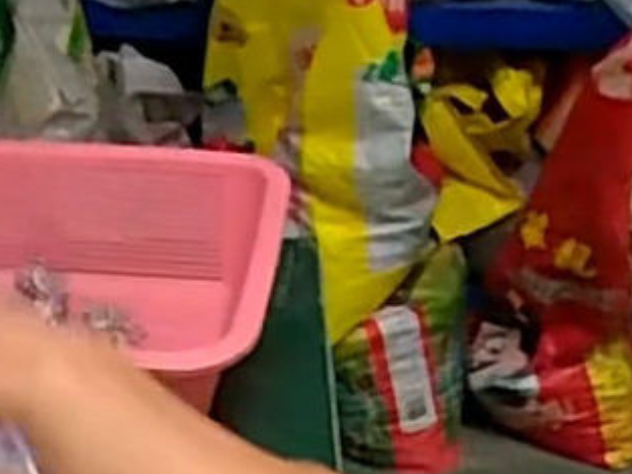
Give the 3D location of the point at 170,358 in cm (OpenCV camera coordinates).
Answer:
(-6.5, 5.4, 55.7)

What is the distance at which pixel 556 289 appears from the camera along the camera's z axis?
1.748 meters

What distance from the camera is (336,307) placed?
65.77 inches

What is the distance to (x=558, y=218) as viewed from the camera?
161.0 cm

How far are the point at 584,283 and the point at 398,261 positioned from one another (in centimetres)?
25.7

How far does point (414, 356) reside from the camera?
71.41 inches

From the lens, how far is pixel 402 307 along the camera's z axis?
1781mm

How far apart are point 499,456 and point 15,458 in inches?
65.52

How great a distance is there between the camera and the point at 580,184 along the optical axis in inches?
62.89

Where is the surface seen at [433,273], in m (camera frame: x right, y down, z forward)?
(0.167, 0.055, 1.842)

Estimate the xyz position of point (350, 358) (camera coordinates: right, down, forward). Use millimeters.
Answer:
(46, 169, 1742)

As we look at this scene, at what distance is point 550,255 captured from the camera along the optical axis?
170.9 centimetres

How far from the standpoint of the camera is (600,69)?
1656mm

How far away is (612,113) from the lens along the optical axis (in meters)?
1.584

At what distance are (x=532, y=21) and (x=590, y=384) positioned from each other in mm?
541

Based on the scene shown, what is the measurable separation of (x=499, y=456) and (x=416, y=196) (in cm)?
46.8

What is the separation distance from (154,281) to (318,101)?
3.004 feet
